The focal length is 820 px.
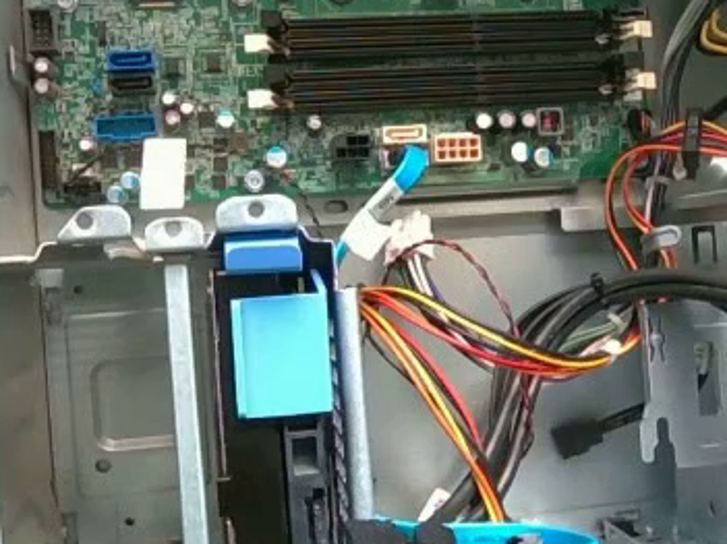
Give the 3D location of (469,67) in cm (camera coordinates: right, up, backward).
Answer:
(4.1, 8.1, -32.0)

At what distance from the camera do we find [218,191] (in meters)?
0.311

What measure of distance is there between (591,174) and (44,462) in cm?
23.9

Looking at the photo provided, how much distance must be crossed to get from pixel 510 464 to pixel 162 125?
17.6 centimetres

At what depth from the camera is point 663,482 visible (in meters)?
0.355

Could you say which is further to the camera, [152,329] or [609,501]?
[609,501]

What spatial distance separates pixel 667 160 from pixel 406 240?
4.25 inches

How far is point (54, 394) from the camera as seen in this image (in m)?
0.319

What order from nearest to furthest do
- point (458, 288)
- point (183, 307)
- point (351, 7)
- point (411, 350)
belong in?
point (183, 307)
point (411, 350)
point (351, 7)
point (458, 288)

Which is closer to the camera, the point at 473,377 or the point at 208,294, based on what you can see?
the point at 208,294

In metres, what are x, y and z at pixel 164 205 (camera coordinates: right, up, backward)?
(-0.061, 0.020, -0.248)

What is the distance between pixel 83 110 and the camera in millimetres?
304

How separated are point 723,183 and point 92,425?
26.1cm

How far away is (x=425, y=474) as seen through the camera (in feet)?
1.108

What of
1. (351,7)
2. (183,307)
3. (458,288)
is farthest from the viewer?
(458,288)

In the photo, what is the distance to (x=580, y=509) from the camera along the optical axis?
1.154 feet

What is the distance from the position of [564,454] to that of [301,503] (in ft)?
0.635

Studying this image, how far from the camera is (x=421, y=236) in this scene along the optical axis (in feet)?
1.057

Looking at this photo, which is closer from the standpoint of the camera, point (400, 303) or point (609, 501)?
point (400, 303)

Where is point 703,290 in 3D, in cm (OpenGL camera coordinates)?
(11.2, -0.6, -27.1)

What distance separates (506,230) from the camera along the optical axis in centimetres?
34.2

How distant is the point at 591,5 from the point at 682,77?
0.052 metres

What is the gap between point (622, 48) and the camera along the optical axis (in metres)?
0.332
